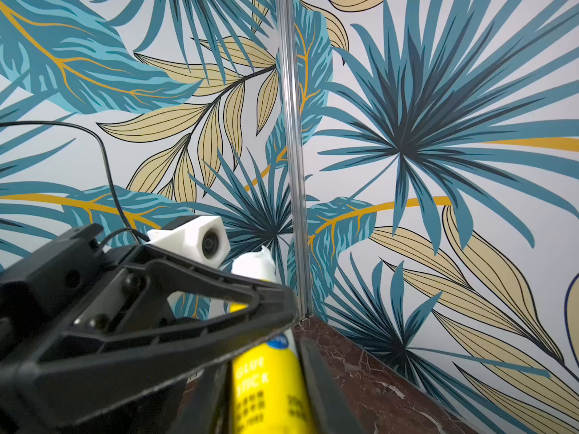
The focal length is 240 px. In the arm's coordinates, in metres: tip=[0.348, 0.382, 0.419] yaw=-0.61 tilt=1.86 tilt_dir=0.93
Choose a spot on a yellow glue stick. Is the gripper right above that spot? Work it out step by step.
Yellow glue stick: at (270, 405)
Going straight down, the gripper lands at: (265, 352)
Error right in the picture ≈ 0.003 m
Error up in the picture ≈ -0.029 m
Picture right, in the arm's axes = (cos(yaw), sin(yaw)) = (cos(-0.61), sin(-0.61)) = (0.820, -0.573)
Picture up, in the arm's axes = (-sin(yaw), cos(yaw)) = (0.573, 0.820)
Move = error right × picture right + error up × picture up = 0.003 × (0.820, -0.573) + (-0.029) × (0.573, 0.820) = (-0.014, -0.025) m
New position = tip + move = (0.348, 0.382) + (-0.014, -0.025) = (0.334, 0.357) m
Length of the move = √((-0.014)² + (-0.025)²) = 0.029 m
Lined up (within 0.02 m)? 0.029 ≥ 0.02, so no
